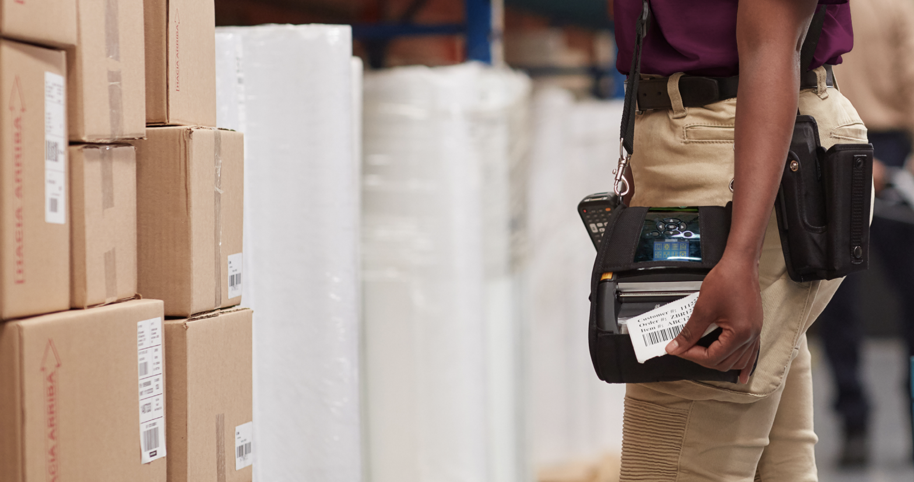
**How far away from the viewer does the black pouch near (624,261) sit? Answer in metres.**
1.58 m from the camera.

**how far away is the packing tape near (217,213) from the camera in this shot
Answer in metres.**
1.92 m from the camera.

**what depth is the dark belt near (706,90) at
Answer in metres.**
It's roughly 1.61 m from the lens.

